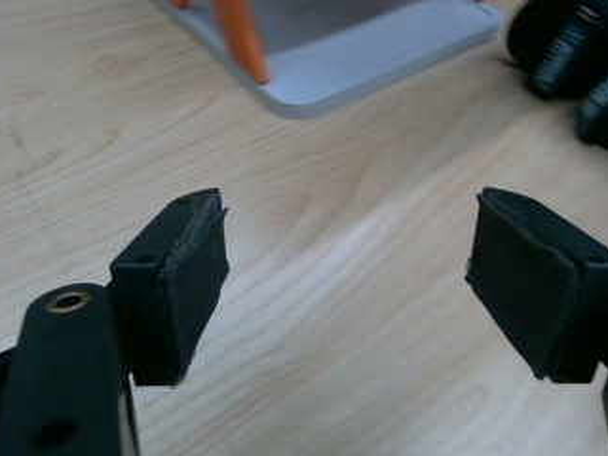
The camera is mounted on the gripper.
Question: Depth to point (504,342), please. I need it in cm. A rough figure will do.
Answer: Approximately 18 cm.

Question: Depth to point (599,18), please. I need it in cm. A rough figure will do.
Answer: Approximately 25 cm.

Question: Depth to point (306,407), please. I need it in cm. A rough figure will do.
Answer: Approximately 16 cm.

